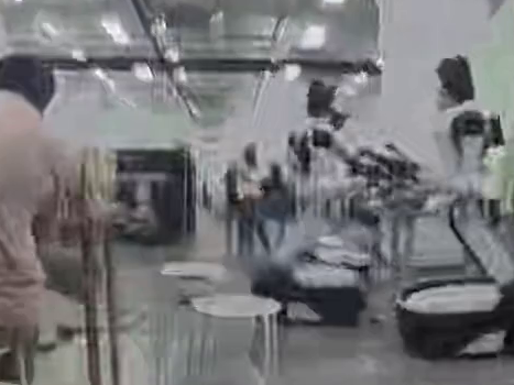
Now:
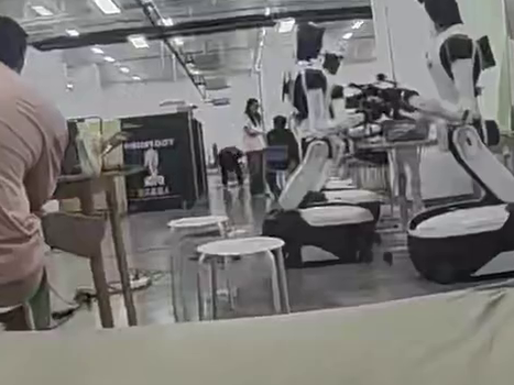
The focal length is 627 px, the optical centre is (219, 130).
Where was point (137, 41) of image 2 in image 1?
[141, 71]
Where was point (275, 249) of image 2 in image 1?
[272, 313]
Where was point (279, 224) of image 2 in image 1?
[269, 280]
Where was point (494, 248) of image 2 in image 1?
[484, 326]
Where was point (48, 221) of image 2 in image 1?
[49, 264]
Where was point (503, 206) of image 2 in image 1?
[496, 286]
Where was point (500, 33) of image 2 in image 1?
[510, 111]
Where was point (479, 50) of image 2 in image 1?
[490, 128]
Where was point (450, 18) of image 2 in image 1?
[464, 92]
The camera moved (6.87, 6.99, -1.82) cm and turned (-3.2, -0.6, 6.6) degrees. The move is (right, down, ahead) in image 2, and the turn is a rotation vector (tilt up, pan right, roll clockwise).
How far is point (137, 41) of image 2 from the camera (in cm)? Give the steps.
Match in image 1: (141, 71)
Lens distortion: small
Corrected for the turn = (141, 71) rotated by (3.2, 0.6, -6.6) degrees = (139, 45)
Parallax in y = 45 - 41 = 4 px, too small to triangulate
Depth by eye ≈ 792.2 cm
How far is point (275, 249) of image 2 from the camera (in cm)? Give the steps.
Match in image 1: (272, 313)
Lens distortion: too large to triangulate
Depth by eye ≈ 211.4 cm
